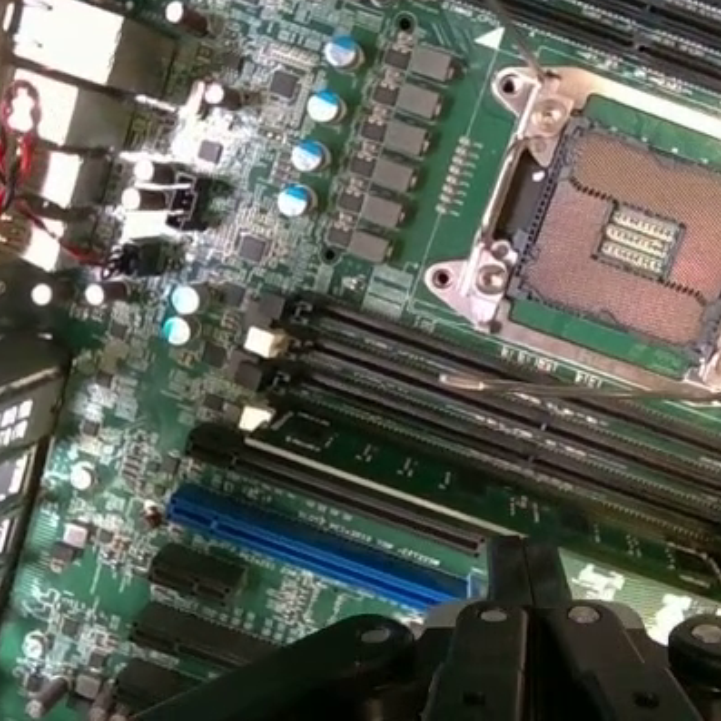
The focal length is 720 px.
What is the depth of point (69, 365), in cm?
20.9
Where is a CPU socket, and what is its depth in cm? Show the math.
Location: (681, 256)
Endpoints: (598, 374), (691, 109)
Span in pixels = √((691 - 598)² + (374 - 109)²) = 281 px
True span ≈ 7.7 cm
Depth = focal length × true span / span in pixels = 720 × 7.7 / 281 = 19.7 cm
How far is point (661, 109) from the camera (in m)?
0.193
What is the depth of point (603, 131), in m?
0.190
